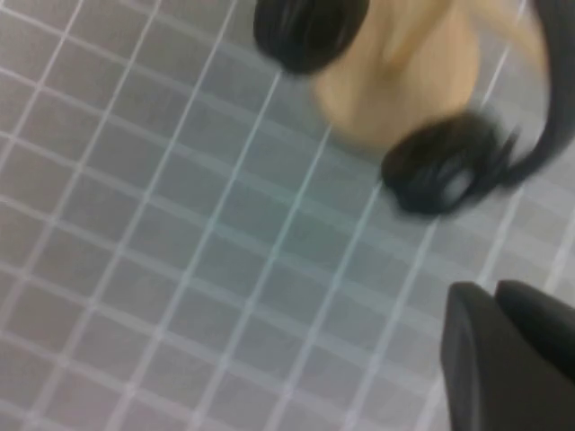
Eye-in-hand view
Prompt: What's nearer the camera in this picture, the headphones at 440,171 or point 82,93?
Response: the headphones at 440,171

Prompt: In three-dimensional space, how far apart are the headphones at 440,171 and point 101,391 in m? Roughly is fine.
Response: about 0.25 meters

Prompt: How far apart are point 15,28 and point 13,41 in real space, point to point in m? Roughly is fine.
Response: about 0.01 meters

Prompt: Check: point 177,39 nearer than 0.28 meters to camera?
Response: no

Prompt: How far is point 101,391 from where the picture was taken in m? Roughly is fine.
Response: about 0.36 meters

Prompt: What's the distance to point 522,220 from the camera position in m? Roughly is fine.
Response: about 0.41 meters

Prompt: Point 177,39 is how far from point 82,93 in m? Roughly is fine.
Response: about 0.08 meters

